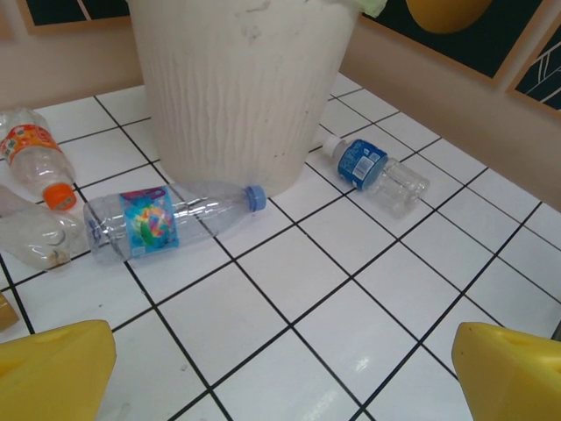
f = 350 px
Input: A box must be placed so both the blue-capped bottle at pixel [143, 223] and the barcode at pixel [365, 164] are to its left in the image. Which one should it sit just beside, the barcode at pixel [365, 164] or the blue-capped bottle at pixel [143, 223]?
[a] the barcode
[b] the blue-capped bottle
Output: a
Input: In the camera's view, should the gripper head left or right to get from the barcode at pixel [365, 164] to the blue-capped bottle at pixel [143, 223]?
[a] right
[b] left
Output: b
